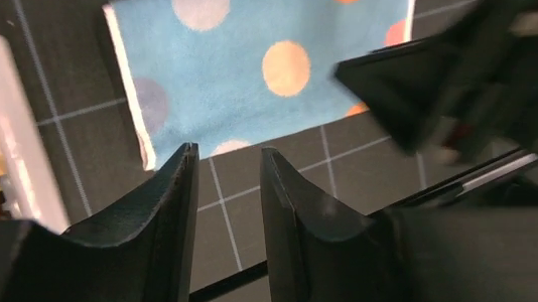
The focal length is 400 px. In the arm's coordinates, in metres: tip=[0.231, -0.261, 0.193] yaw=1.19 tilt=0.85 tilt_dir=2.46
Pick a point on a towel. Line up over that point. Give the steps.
Towel: at (227, 60)
Spot straight below the gripper: (162, 116)
Gap right in the picture ≈ 0.050 m
Gap up in the picture ≈ 0.043 m
Picture right, in the arm's axes = (cos(yaw), sin(yaw)) = (cos(1.19), sin(1.19)) = (0.372, 0.928)
Picture up, in the arm's axes = (-sin(yaw), cos(yaw)) = (-0.928, 0.372)
Move = gap right × picture right + gap up × picture up = 0.050 × (0.372, 0.928) + 0.043 × (-0.928, 0.372) = (-0.021, 0.062) m
New position = tip + move = (0.231, -0.261) + (-0.021, 0.062) = (0.210, -0.199) m
Length of the move = √((-0.021)² + 0.062²) = 0.065 m
Lined up before the move (within 0.02 m)? 0.065 ≥ 0.02, so no
